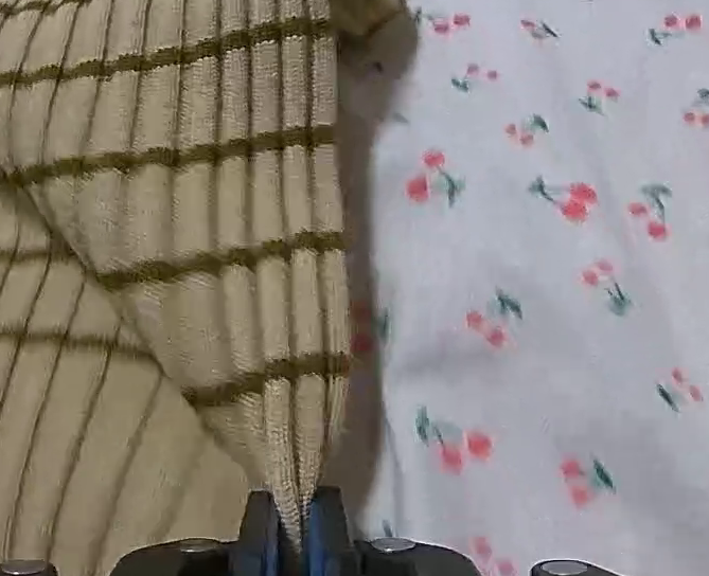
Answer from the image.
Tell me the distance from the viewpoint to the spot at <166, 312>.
It's 0.176 m away.
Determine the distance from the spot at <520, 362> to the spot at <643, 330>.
Close to 0.032 m.
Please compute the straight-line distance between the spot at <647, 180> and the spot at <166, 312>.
Somewhere around 0.131 m.
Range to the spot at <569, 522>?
Somewhere near 0.163 m.
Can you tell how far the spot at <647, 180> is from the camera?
That's 0.205 m.
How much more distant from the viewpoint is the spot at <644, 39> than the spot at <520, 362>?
The spot at <644, 39> is 0.053 m farther back.
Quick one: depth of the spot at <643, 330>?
It's roughly 0.181 m from the lens.
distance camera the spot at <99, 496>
About 0.175 m.
